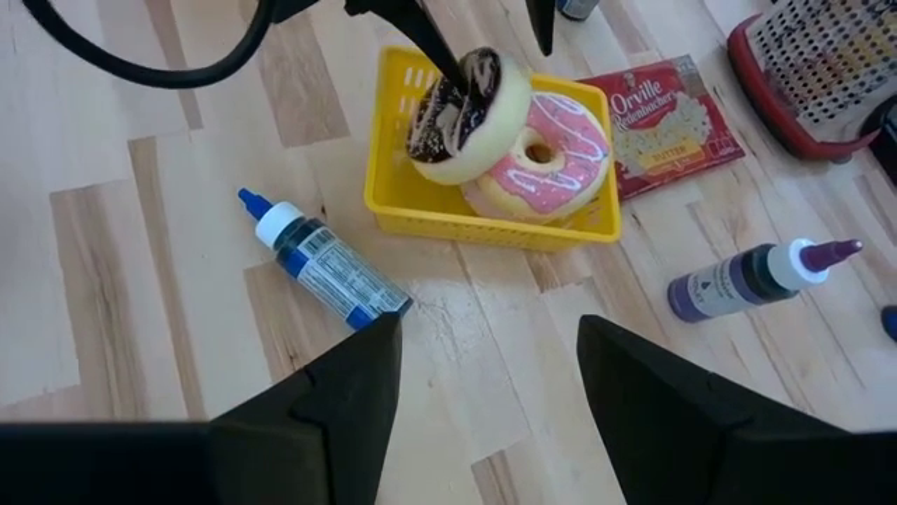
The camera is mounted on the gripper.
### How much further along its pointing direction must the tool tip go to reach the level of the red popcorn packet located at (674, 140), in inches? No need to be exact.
11 in in the pointing direction.

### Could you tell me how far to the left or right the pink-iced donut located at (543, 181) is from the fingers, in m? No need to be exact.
I'd say 0.04 m right.

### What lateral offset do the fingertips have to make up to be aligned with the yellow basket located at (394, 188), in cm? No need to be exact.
My estimate is 5 cm left.

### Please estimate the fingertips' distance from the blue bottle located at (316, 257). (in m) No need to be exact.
Around 0.16 m to the blue bottle located at (316, 257).

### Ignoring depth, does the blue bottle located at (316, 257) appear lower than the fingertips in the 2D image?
No.

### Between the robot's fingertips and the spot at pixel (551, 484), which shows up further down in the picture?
In the picture, the spot at pixel (551, 484) appears further down.

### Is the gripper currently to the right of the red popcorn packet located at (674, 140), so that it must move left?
No.

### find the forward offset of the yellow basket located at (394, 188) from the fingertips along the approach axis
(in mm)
211 mm forward.

